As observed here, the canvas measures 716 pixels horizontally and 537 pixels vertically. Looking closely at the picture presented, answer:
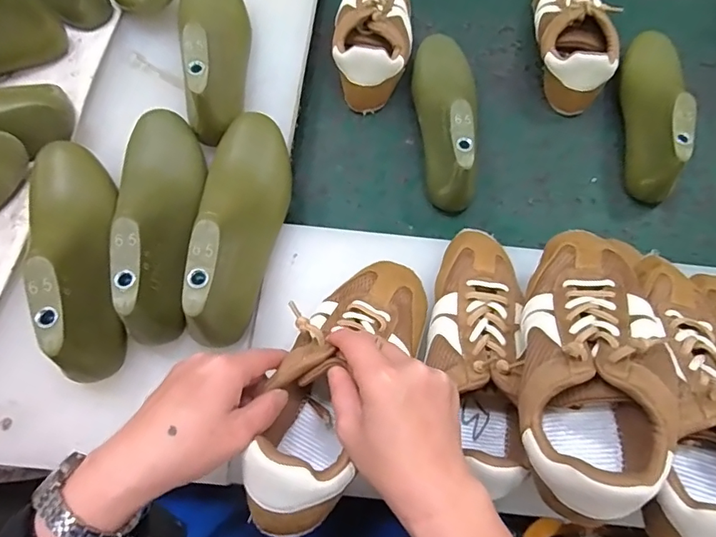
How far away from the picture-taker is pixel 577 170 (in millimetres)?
593

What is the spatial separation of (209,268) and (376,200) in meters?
0.240

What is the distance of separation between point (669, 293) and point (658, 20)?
1.659 feet

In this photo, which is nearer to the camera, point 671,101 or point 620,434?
point 620,434

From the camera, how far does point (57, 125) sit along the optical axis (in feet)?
1.633

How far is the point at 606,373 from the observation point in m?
0.325

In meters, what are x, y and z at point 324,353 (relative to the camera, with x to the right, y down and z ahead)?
(-0.022, 0.058, 0.338)

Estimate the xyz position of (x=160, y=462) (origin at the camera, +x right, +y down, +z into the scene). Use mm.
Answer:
(-108, 106, 271)

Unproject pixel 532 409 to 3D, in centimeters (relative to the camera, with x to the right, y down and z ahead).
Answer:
(11.7, 9.4, 33.4)

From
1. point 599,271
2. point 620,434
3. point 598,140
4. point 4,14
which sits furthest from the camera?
point 598,140

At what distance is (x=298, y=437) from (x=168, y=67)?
0.465 m

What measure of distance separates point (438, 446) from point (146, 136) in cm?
41.0

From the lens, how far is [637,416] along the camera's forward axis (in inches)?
12.89

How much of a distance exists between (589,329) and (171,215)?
358 millimetres

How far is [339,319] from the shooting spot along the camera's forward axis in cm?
38.7

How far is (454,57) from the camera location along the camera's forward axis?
61.5 cm

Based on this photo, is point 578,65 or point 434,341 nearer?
point 434,341

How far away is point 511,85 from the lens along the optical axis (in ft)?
2.136

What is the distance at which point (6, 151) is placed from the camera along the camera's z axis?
0.476m

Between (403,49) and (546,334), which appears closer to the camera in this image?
(546,334)

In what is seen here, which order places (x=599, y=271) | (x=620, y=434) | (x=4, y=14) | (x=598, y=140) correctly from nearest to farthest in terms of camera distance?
(x=620, y=434) → (x=599, y=271) → (x=4, y=14) → (x=598, y=140)

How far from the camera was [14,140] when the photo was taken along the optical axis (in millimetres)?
479

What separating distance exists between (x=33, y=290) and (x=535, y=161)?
0.530 metres
